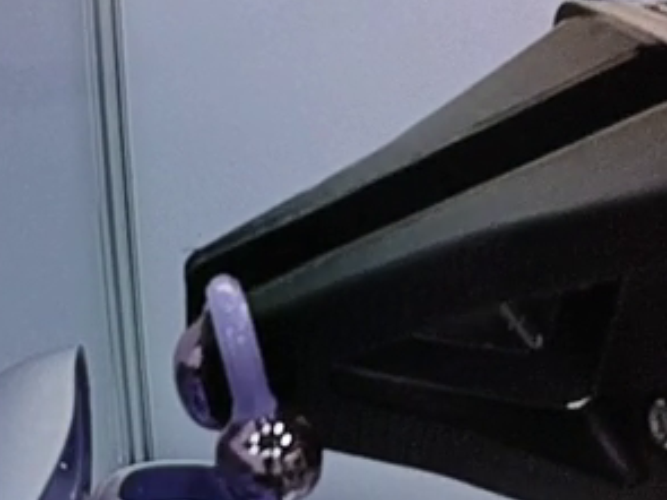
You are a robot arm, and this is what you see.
When you look at this photo, can you tell me which of the two, point (x=412, y=30) or point (x=475, y=376), is positioned farther away from the camera that took it?
point (x=412, y=30)

How far is point (x=439, y=14) located from point (x=32, y=209)? Roughly is fine. Don't use digits.
forty-five centimetres

which is deeper point (x=439, y=14) or point (x=518, y=462)
point (x=439, y=14)

How much distance separates the camera from point (x=570, y=324)? Roughly is fine. Don't use digits.
eleven centimetres

Range to point (x=548, y=406)? Roughly is fine. Don't use digits.
eleven centimetres

